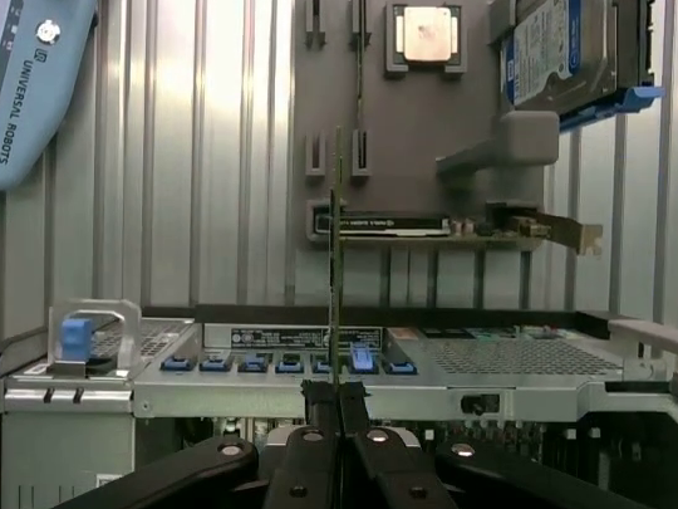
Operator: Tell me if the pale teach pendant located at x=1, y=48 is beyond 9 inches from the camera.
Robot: yes
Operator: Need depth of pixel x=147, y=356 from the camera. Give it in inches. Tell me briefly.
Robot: Approximately 11.3 inches.
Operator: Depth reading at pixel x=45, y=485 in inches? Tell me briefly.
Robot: 9.4 inches.
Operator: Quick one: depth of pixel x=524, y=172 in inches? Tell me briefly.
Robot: 16.4 inches from the camera.
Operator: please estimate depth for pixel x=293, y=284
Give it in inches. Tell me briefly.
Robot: Looks like 16.2 inches.
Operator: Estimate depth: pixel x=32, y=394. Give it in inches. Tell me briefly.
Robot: The depth is 9.2 inches.
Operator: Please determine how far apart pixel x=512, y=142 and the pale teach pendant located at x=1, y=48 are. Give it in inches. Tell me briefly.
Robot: Around 14.6 inches, point to point.
